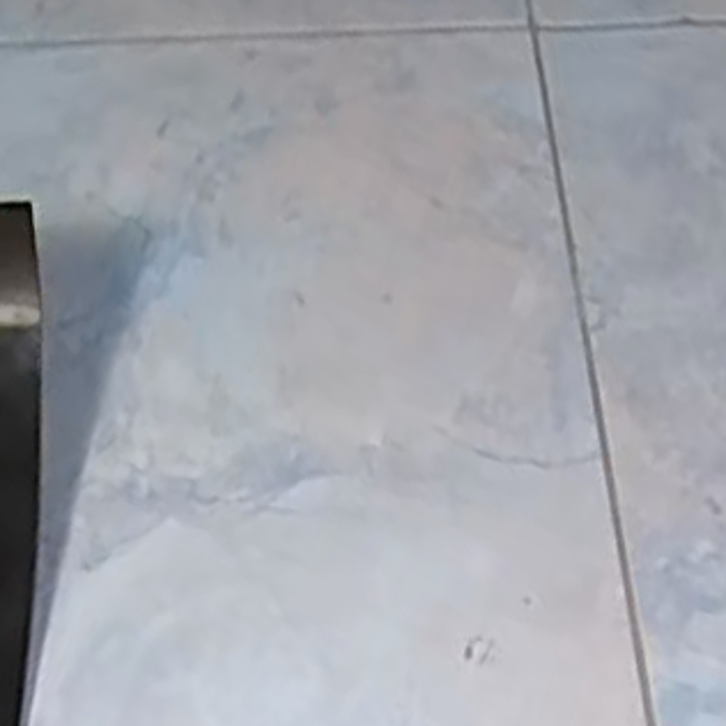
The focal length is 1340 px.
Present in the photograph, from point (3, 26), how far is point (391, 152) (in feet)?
0.642

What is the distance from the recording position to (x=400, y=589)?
0.427 metres

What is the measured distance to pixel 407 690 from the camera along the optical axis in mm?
404

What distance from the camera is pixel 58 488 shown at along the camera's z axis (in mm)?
449

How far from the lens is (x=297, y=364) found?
1.574ft

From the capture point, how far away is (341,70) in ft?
1.906

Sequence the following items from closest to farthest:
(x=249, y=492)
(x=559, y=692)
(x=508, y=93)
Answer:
(x=559, y=692) < (x=249, y=492) < (x=508, y=93)

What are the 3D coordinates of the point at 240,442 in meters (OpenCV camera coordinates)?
(-0.042, 0.027, 0.460)

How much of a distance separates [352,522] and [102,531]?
0.270 feet

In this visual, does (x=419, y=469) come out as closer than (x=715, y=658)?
No

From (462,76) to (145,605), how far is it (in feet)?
0.892

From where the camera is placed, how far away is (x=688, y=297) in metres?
0.496

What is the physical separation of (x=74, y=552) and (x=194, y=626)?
48 millimetres

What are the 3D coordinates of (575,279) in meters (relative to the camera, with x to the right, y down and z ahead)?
(0.080, -0.031, 0.503)

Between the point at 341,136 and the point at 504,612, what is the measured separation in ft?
0.720

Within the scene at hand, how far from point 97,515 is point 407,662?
115 millimetres

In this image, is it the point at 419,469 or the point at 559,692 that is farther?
the point at 419,469

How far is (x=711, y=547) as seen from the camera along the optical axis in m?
0.433

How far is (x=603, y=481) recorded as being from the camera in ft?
1.465

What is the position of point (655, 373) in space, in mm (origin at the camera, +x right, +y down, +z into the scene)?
(103, 4, 472)

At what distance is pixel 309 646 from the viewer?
41.5 cm

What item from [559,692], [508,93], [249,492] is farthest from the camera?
[508,93]

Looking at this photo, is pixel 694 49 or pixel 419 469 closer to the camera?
pixel 419 469
